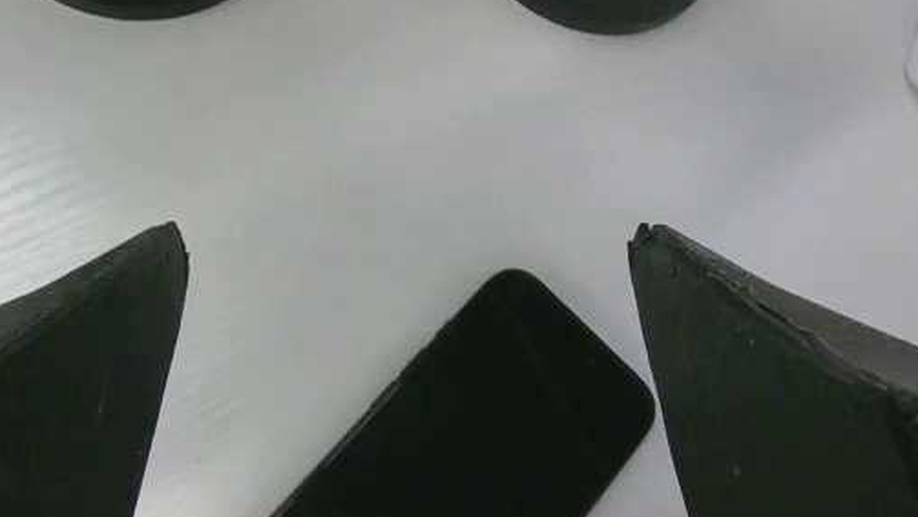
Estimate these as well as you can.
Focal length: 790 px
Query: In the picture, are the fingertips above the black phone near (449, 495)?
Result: Yes
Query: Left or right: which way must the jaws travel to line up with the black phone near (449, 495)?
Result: Right
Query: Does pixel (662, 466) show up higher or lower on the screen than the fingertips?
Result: Lower
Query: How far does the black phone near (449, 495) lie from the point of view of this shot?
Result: Around 23.9 centimeters
